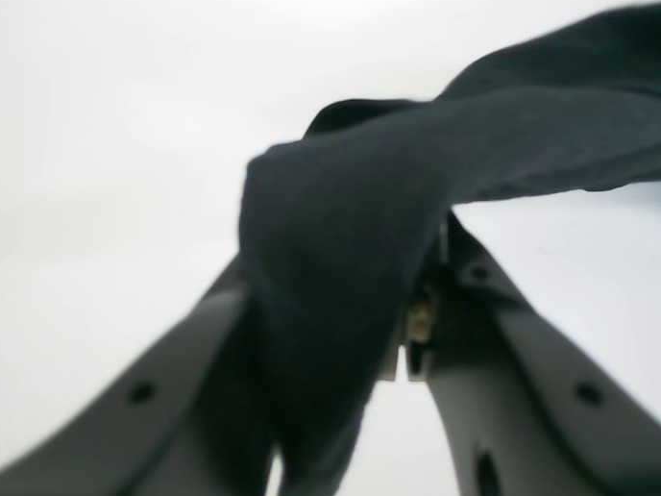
Find the distance between point column 527, row 490 and the camera.
A. 0.233 m
B. 0.063 m
C. 0.151 m
D. 0.098 m
=> B. 0.063 m
How far off is point column 176, row 223 from whoever took this picture?
A. 0.129 m
B. 0.234 m
=> B. 0.234 m
Checking: how far is point column 153, row 244 from my camera right now?
A. 0.138 m
B. 0.234 m
=> B. 0.234 m
Which of these is closer to the viewer: point column 586, row 310 or point column 657, row 495?
A. point column 657, row 495
B. point column 586, row 310
=> A. point column 657, row 495
Give me the depth of point column 255, row 44.
A. 0.434 m
B. 0.234 m
=> B. 0.234 m
What's the distance from my viewpoint to point column 530, row 238?
A. 0.111 m
B. 0.239 m
=> B. 0.239 m
